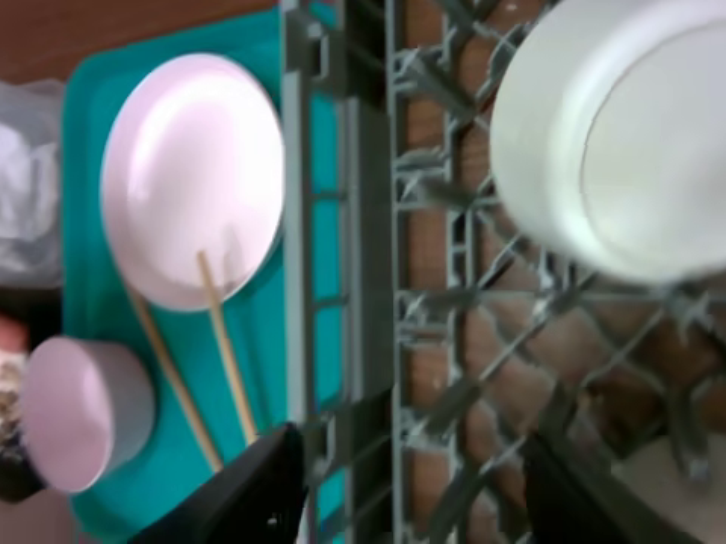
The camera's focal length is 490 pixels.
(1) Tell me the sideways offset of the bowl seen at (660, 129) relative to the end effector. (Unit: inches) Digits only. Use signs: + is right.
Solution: 3.0
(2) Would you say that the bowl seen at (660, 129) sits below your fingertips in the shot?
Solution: no
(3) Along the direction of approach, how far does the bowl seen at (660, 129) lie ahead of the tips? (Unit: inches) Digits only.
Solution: 3.3
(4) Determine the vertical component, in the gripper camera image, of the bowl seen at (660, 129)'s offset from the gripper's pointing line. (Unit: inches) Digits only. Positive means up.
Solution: 1.9
